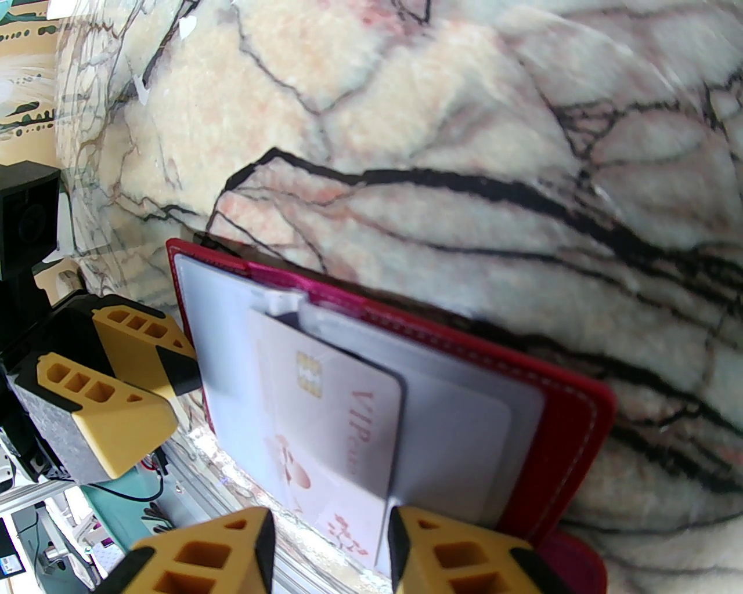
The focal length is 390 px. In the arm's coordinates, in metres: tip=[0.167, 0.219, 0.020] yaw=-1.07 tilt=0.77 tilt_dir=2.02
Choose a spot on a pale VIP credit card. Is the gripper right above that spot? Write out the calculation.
Pale VIP credit card: pixel (334, 409)
Going straight down, the gripper lands at: (368, 473)
Gap right in the image ≈ -0.013 m
Gap up in the image ≈ 0.015 m
Image right, in the arm's axes = (cos(yaw), sin(yaw)) = (cos(-1.07), sin(-1.07)) = (0.480, -0.877)
Image up, in the arm's axes = (-sin(yaw), cos(yaw)) = (0.877, 0.480)
Move = gap right × image right + gap up × image up = -0.013 × (0.480, -0.877) + 0.015 × (0.877, 0.480) = (0.007, 0.019) m
New position = tip + move = (0.167, 0.219) + (0.007, 0.019) = (0.174, 0.238) m
Length of the move = √(0.007² + 0.019²) = 0.02025 m
Lined up (within 0.02 m)? 0.02025 ≥ 0.02, so no
